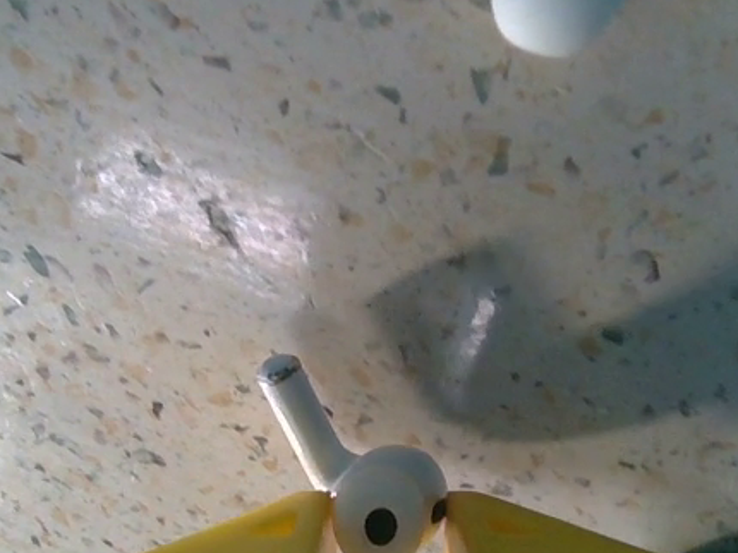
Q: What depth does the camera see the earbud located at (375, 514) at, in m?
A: approximately 0.086 metres
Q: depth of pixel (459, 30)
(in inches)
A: approximately 2.8 inches
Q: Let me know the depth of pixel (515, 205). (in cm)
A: approximately 7.9 centimetres
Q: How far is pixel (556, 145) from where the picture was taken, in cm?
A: approximately 7.5 centimetres
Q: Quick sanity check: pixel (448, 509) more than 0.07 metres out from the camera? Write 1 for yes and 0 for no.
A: 1
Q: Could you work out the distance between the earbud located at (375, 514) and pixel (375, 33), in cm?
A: approximately 5.8 centimetres
